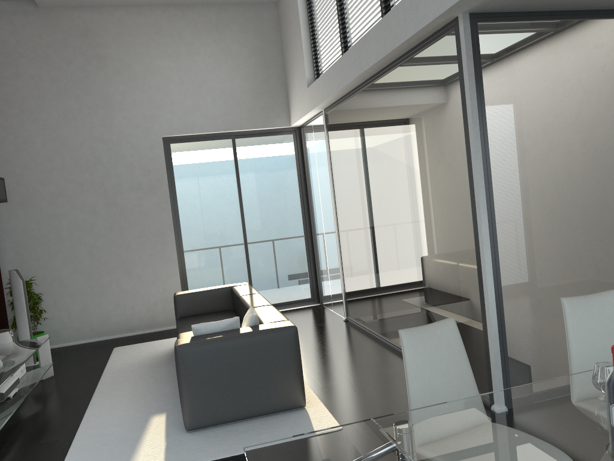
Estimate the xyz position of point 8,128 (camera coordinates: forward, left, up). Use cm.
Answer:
(695, 390, 134)

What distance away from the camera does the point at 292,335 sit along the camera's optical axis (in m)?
4.03

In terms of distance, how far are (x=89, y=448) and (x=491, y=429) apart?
3067mm

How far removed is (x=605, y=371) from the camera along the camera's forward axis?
1944mm

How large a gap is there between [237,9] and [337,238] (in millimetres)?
3649

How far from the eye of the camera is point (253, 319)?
4.19m

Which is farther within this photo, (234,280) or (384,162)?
(234,280)

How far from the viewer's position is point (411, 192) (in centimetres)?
456

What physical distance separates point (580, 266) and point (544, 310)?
1.38 feet

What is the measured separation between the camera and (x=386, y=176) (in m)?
5.04

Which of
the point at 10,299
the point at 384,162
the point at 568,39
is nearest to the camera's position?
the point at 568,39

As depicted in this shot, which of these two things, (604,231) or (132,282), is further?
(132,282)

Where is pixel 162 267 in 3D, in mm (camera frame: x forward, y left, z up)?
(7473, 2035, -518)

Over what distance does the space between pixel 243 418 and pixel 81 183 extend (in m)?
4.59

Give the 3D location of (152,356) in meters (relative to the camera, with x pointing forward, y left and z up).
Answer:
(6.13, 1.79, -1.45)

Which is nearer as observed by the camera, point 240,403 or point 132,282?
point 240,403

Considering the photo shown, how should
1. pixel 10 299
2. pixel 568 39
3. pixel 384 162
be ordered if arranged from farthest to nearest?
pixel 10 299 → pixel 384 162 → pixel 568 39

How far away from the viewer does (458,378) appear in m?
2.44

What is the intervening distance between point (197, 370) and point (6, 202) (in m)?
4.64

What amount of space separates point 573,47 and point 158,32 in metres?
5.56

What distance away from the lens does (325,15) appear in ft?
20.4

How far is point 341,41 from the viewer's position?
566 centimetres

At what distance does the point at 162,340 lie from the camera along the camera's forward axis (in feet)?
22.4
